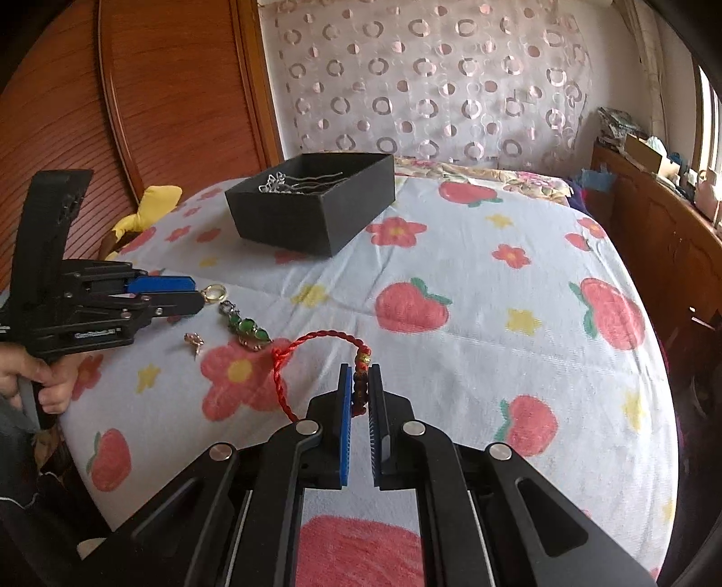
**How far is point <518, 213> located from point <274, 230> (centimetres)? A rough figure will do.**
26 centimetres.

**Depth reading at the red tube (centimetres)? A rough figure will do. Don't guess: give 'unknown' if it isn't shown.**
unknown

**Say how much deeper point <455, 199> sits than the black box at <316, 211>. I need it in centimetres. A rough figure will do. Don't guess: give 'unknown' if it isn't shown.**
10 centimetres.

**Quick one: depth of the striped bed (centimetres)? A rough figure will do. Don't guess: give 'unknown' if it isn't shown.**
unknown

